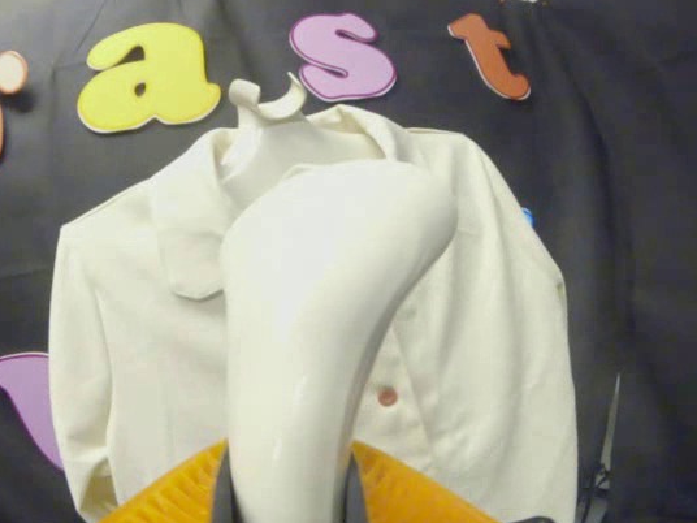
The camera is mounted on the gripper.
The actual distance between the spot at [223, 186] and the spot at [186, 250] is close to 5.5cm.
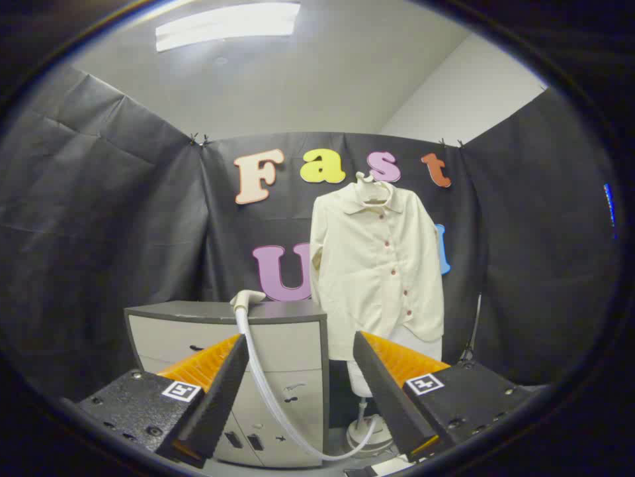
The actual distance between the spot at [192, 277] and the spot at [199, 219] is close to 31.2cm.
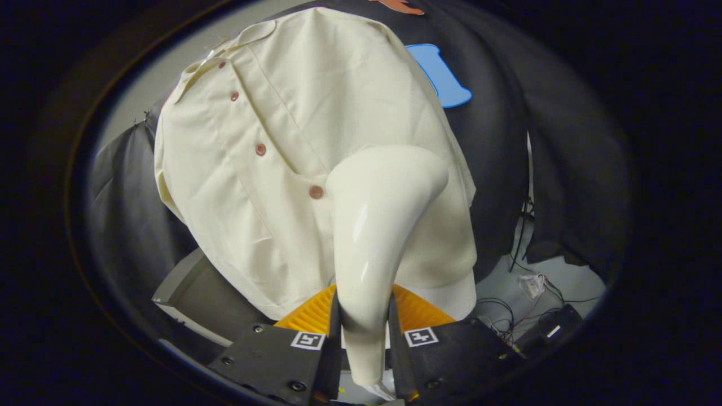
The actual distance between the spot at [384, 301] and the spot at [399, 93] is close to 21.7cm.
